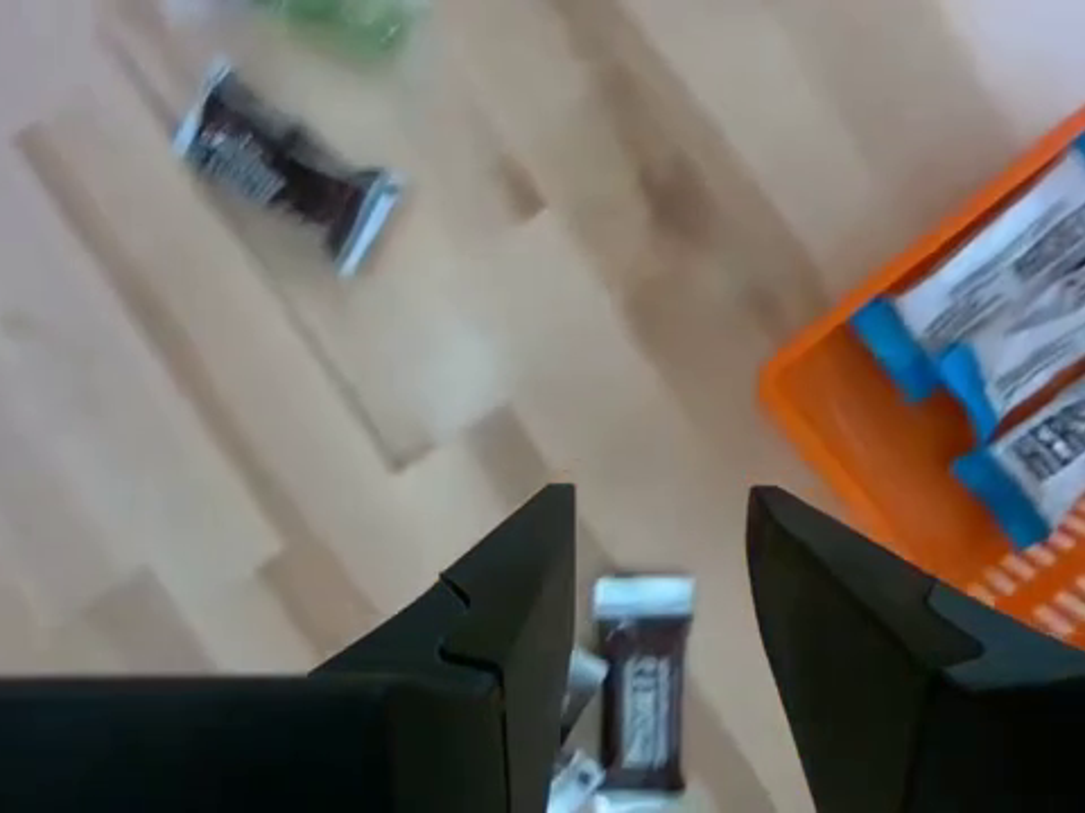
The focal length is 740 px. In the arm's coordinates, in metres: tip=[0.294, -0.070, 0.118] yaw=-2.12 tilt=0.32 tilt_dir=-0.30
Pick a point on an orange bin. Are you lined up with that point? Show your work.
Orange bin: at (977, 563)
Spot straight below the gripper: (679, 444)
Error right in the picture: about 0.093 m
Error up in the picture: about -0.037 m
Picture right, in the arm's axes = (cos(yaw), sin(yaw)) = (cos(-2.12), sin(-2.12)) = (-0.522, -0.853)
Picture up, in the arm's axes = (-sin(yaw), cos(yaw)) = (0.853, -0.522)
Move = error right * picture right + error up * picture up = 0.093 * (-0.522, -0.853) + (-0.037) * (0.853, -0.522) = (-0.080, -0.060) m
New position = tip + move = (0.294, -0.070) + (-0.080, -0.060) = (0.214, -0.130) m
Length of the move = sqrt((-0.080)^2 + (-0.060)^2) = 0.100 m
Lined up (within 0.02 m)? 0.100 >= 0.02, so no
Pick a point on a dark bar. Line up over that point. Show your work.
Dark bar: at (638, 676)
Spot straight below the gripper: (679, 444)
Error right in the picture: about -0.012 m
Error up in the picture: about -0.073 m
Picture right, in the arm's axes = (cos(yaw), sin(yaw)) = (cos(-2.12), sin(-2.12)) = (-0.522, -0.853)
Picture up, in the arm's axes = (-sin(yaw), cos(yaw)) = (0.853, -0.522)
Move = error right * picture right + error up * picture up = -0.012 * (-0.522, -0.853) + (-0.073) * (0.853, -0.522) = (-0.056, 0.048) m
New position = tip + move = (0.294, -0.070) + (-0.056, 0.048) = (0.238, -0.022) m
Length of the move = sqrt((-0.056)^2 + 0.048^2) = 0.074 m
Lined up before moving (within 0.02 m)? 0.074 >= 0.02, so no
